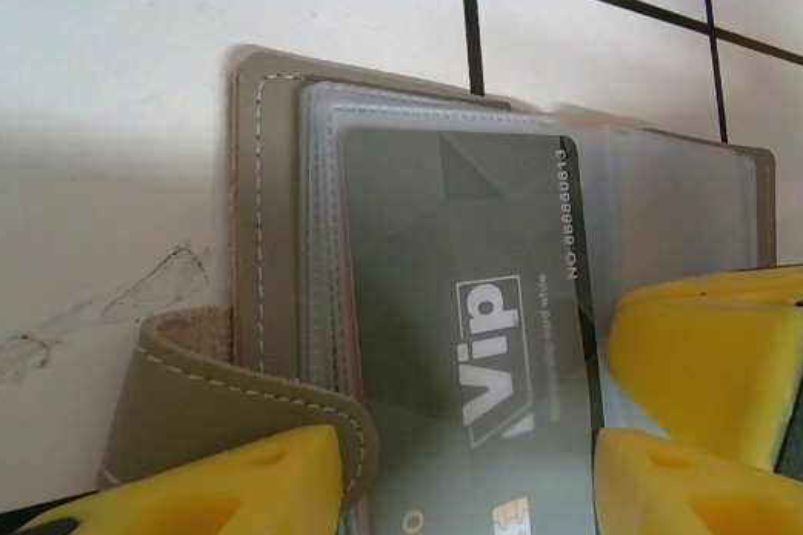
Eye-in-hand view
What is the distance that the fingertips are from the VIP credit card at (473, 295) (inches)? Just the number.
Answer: 1.2
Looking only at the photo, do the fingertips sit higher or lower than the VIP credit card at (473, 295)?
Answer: lower
